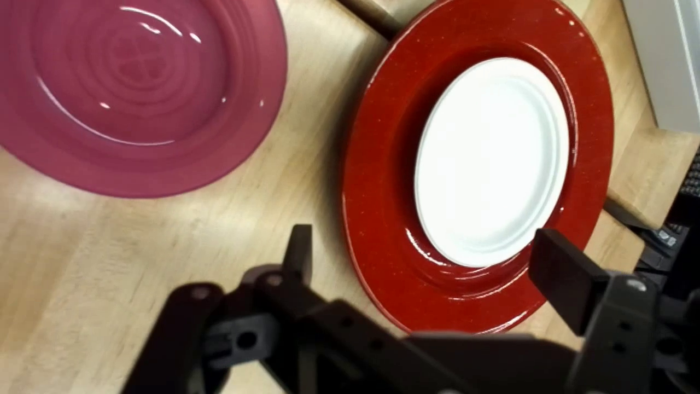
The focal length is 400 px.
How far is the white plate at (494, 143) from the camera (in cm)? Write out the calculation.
Real size ≈ 15.1 cm
Edges: (466, 266), (517, 59)
Apparent size = √((517 − 466)² + (266 − 59)²) = 213 px
Depth = focal length × real size / apparent size = 400 × 15.1 / 213 = 28.4 cm
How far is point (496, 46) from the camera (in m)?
0.275
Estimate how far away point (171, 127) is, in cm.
20.5
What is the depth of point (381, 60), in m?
0.227
